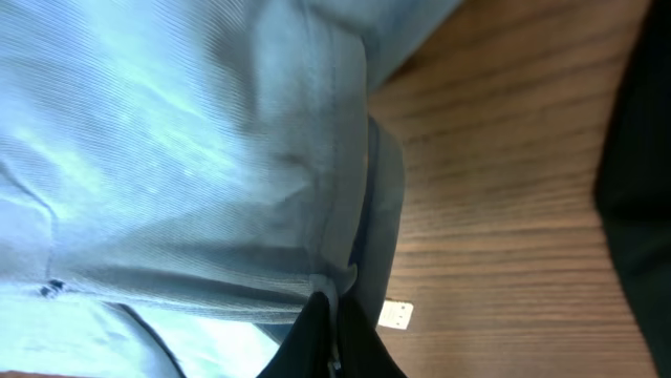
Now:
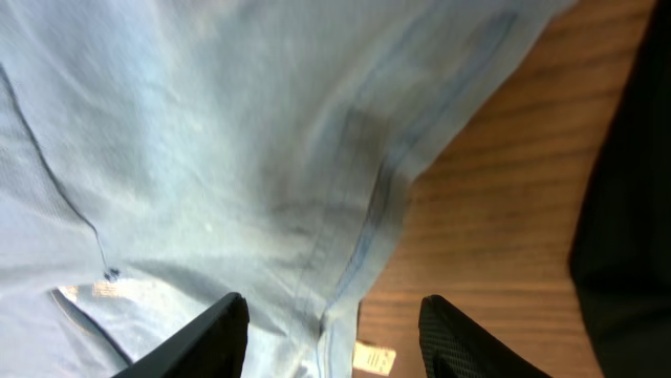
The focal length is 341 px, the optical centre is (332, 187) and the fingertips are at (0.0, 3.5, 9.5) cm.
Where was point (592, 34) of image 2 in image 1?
out of view
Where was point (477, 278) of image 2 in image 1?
[494, 219]
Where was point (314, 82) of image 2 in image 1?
out of view
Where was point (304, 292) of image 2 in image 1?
[313, 241]
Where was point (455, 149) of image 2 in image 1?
[460, 75]
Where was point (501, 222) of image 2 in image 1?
[516, 153]
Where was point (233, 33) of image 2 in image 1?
out of view
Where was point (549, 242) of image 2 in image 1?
[571, 171]
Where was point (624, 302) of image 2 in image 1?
[657, 231]
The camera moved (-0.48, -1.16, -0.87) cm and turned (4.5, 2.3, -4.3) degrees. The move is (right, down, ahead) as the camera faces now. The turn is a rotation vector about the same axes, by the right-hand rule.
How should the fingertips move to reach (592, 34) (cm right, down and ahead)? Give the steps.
Match in image 1: out of view, so can't triangulate
Depth: about 9.9 cm
Right of the camera = (x - centre x) * depth / focal length = (592 - 332) * 9.9 / 341 = 7.5 cm
Down from the camera = (y - centre y) * depth / focal length = (34 - 187) * 9.9 / 341 = -4.4 cm
From the fingertips = (right, down, depth) - fingertips = (7.5, -4.4, 9.9) - (0.0, 3.5, 9.5) = (7.5, -7.9, 0.4) cm
Between the fingers? no
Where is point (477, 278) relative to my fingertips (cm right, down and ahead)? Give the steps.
Match in image 1: (494, 219)
Lens distortion: small
With the camera's turn undone = (494, 219) rotated by (-4.5, -2.3, 4.3) degrees = (476, 257)
Shift in y = 257 - 278 = -21 px
Pixels from centre = 257 - 187 = 70 px
Depth = (focal length * move down - pixels from centre * move ahead) / shift = (341 * (-1.16) - 70 * (-0.87)) / (-21) = (-395.56 - (-60.9)) / (-21) = -334.66 / (-21) = 15.9 cm
Right of the camera = (x - centre x) * depth / focal length = (477 - 332) * 15.9 / 341 = 6.8 cm
Down from the camera = (y - centre y) * depth / focal length = (278 - 187) * 15.9 / 341 = 4.2 cm
From the fingertips = (right, down, depth) - fingertips = (6.8, 4.2, 15.9) - (0.0, 3.5, 9.5) = (6.8, 0.7, 6.4) cm
Between the fingers? no
